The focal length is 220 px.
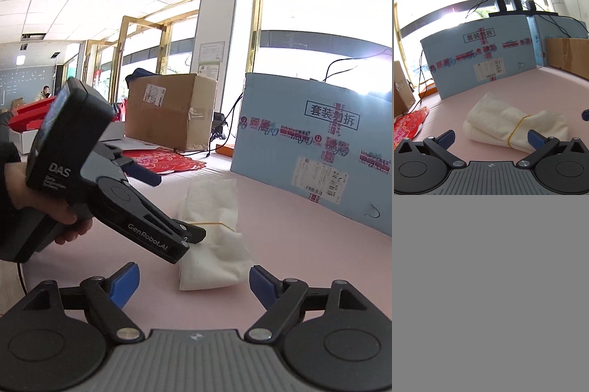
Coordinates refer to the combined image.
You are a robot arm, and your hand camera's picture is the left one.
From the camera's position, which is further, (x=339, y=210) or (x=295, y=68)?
(x=295, y=68)

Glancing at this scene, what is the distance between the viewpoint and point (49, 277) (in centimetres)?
18.1

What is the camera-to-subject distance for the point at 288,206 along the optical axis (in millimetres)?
423

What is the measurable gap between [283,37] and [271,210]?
10.341 ft

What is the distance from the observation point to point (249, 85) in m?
0.52

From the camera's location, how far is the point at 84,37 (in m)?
3.48

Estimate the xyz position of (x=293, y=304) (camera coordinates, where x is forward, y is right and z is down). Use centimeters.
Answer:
(6.8, 3.5, 3.8)

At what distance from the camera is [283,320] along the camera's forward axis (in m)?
0.06

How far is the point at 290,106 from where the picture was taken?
1.529 ft

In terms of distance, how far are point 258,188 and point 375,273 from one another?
31.6cm

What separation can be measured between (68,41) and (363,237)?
578.8 cm

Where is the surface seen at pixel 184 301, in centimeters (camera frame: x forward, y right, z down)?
(18.6, -1.0, 9.4)

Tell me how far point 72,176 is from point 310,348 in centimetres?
15.4

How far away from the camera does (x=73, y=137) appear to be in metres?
0.12

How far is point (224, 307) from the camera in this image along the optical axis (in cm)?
18.3

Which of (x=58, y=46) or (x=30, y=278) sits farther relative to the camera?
(x=58, y=46)

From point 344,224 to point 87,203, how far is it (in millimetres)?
439

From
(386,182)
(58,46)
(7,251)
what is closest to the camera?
(7,251)

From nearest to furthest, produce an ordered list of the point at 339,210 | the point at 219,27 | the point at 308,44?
the point at 339,210, the point at 219,27, the point at 308,44

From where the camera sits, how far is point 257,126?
20.91 inches

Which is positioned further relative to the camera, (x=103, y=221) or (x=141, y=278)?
(x=141, y=278)

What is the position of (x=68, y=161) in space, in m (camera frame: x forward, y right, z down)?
(0.127, -0.082, -0.024)

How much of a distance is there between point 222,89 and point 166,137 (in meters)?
1.43
